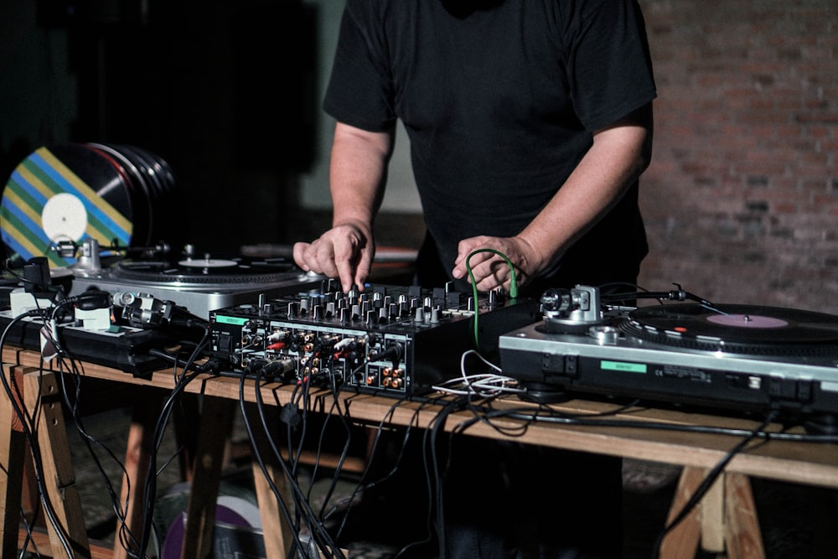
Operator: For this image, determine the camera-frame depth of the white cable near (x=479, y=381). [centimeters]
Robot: 168.2 centimeters
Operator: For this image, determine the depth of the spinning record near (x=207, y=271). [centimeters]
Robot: 201.4 centimeters
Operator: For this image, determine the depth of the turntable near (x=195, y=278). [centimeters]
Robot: 193.9 centimeters
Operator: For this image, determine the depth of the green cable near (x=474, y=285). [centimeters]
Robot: 171.3 centimeters
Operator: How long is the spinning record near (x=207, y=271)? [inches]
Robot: 11.5 inches
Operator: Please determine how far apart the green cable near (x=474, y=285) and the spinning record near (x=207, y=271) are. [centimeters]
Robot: 50.0 centimeters
